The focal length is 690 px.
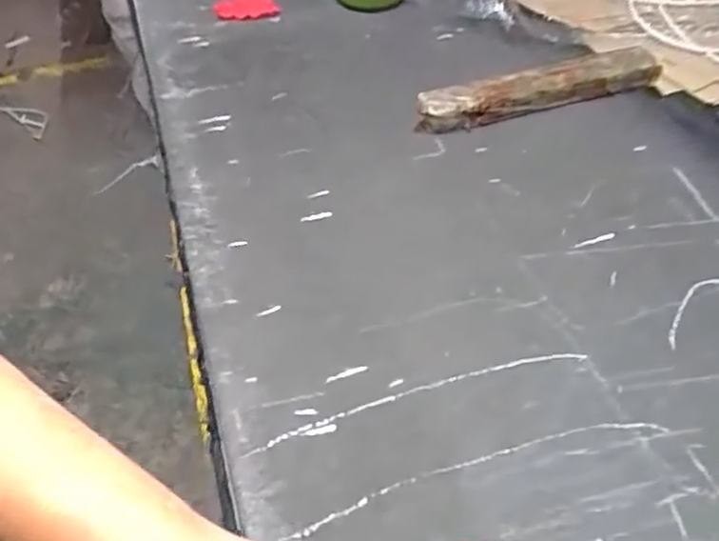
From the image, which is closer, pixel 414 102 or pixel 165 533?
pixel 165 533

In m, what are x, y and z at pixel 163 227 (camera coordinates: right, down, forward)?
(-0.545, -0.120, 1.910)

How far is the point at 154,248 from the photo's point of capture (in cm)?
184.8

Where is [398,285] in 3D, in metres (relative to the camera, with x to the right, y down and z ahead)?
(0.032, 0.012, 0.568)

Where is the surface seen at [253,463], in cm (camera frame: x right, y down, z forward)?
(-6.9, 12.6, 44.9)

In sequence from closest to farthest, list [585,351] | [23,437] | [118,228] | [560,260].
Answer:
1. [23,437]
2. [585,351]
3. [560,260]
4. [118,228]

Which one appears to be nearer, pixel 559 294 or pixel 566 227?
pixel 559 294

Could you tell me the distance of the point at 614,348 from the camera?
1.690ft

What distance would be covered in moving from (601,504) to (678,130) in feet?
1.47

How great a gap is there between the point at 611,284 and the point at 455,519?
0.24 metres

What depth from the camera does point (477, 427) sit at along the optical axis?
468mm

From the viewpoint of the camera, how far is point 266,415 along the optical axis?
474 millimetres

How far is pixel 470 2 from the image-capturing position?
2.795ft

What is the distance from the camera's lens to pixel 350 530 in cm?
41.8

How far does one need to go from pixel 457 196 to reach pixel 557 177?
0.10 metres

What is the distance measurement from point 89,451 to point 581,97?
2.052ft

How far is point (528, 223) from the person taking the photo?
61.0 centimetres

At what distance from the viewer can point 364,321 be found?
54.2 centimetres

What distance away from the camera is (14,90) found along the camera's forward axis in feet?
7.92

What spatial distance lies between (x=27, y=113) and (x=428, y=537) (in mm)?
2357

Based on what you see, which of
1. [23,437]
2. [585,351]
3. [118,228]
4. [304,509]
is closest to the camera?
[23,437]

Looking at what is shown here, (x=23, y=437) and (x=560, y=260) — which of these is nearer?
(x=23, y=437)

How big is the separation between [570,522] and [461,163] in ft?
1.20
